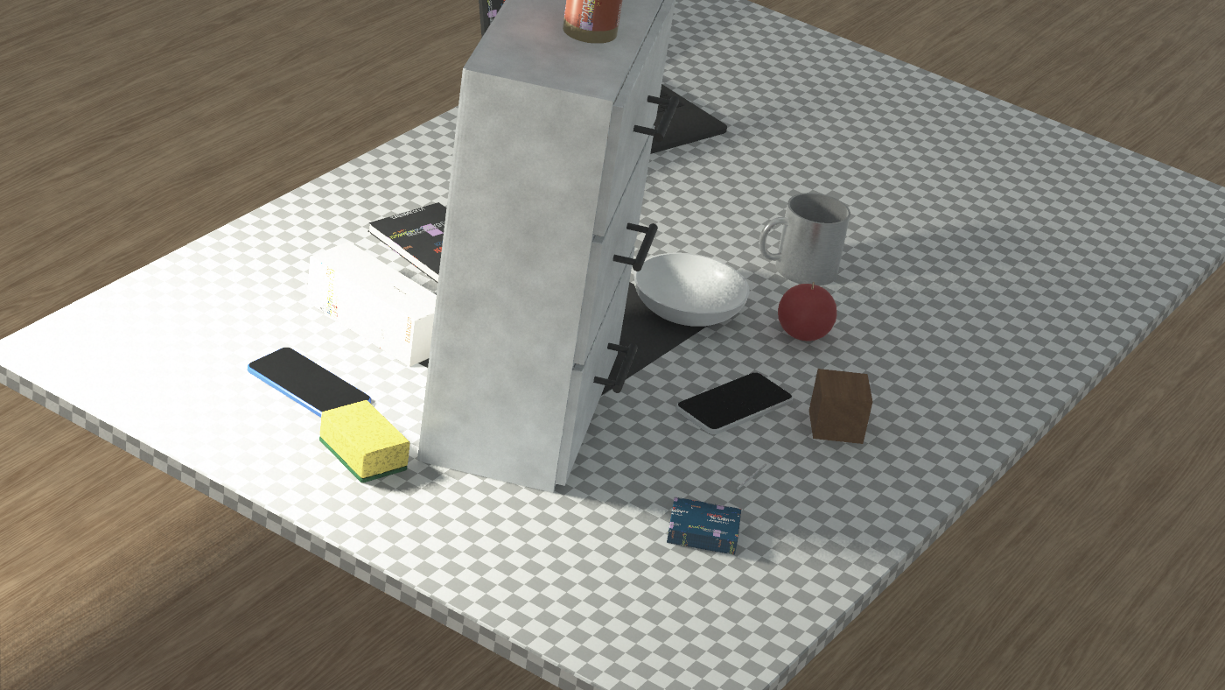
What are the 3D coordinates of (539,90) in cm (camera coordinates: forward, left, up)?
(265.2, 7.8, 27.1)

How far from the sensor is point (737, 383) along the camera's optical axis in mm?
3155

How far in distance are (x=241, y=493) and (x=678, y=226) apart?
2.990ft

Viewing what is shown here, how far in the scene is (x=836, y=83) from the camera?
156.34 inches

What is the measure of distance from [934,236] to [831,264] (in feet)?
0.81

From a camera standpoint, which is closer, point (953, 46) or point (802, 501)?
point (802, 501)

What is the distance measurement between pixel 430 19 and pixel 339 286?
7.968ft

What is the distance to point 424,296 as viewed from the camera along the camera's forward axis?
3112 millimetres

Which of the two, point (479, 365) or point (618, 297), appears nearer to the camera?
point (479, 365)

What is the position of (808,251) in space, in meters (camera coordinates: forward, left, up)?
(3.380, -0.267, 0.127)

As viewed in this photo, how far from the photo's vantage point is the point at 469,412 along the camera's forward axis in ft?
9.44

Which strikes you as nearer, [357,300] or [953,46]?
[357,300]

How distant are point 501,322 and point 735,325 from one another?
0.56 m

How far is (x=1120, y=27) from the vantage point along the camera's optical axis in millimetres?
5974

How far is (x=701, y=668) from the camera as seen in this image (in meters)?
2.67

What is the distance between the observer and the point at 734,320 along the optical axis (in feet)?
10.83

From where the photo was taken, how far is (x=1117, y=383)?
4.56m
